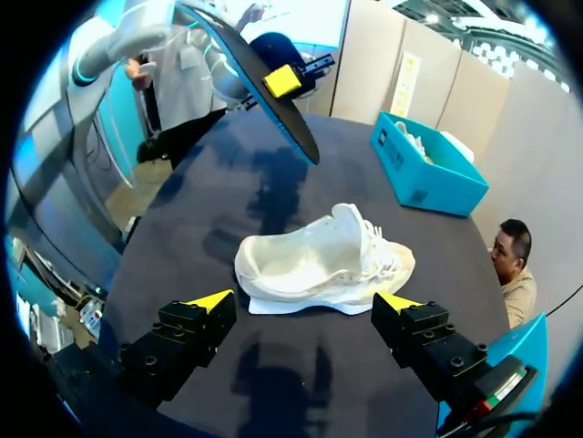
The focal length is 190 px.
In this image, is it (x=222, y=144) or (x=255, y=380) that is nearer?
(x=255, y=380)

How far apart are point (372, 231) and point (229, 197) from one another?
1.031 feet

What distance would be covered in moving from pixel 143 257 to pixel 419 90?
2.621m

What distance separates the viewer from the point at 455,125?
1551mm

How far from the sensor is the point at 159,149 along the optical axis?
173.0 cm

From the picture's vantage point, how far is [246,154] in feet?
1.728

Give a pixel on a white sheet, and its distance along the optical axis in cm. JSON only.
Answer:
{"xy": [272, 306], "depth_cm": 25.4}

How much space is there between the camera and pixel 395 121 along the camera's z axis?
0.586 meters

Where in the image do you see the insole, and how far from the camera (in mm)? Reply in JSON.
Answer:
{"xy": [260, 87], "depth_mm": 111}

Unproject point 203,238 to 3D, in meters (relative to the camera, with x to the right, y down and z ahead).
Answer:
(-0.194, 0.027, 0.333)

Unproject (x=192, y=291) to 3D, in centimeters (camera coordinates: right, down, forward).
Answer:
(-18.5, 11.1, 26.6)

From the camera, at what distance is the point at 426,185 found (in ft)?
1.300

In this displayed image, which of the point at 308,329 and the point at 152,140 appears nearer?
the point at 308,329

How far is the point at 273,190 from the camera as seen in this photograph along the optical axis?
0.436 m

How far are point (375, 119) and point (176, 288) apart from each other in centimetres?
231.6

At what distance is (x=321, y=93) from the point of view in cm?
158.2

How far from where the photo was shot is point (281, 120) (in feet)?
0.410

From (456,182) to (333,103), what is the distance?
5.637 feet

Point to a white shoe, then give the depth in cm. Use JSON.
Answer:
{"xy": [323, 263], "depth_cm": 25.3}

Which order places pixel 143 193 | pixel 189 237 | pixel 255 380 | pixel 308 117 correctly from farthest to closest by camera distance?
pixel 143 193 > pixel 308 117 > pixel 189 237 > pixel 255 380
